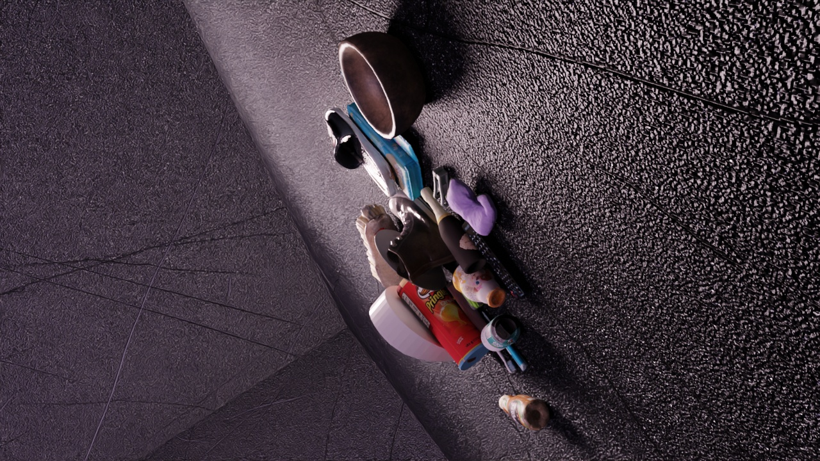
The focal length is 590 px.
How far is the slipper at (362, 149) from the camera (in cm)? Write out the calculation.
Edges: (324, 114), (394, 195)
Real span across the view: about 21.2 cm
Span in the image = sqrt((394 - 324)^2 + (195 - 114)^2) = 107 px
Depth = focal length * real span / span in the image = 590 * 21.2 / 107 = 116.9 cm
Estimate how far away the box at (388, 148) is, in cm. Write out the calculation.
Edges: (353, 102), (419, 196)
Real span across the view: about 21.5 cm
Span in the image = sqrt((419 - 353)^2 + (196 - 102)^2) = 115 px
Depth = focal length * real span / span in the image = 590 * 21.5 / 115 = 110.3 cm
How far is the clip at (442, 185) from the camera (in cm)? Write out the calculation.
Edges: (441, 166), (443, 208)
Real span across the view: about 7.1 cm
Span in the image = sqrt((443 - 441)^2 + (208 - 166)^2) = 42 px
Depth = focal length * real span / span in the image = 590 * 7.1 / 42 = 99.7 cm
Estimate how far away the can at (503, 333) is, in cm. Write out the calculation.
Edges: (482, 344), (517, 322)
Real span across the view: about 7.6 cm
Span in the image = sqrt((517 - 482)^2 + (344 - 322)^2) = 41 px
Depth = focal length * real span / span in the image = 590 * 7.6 / 41 = 109.4 cm
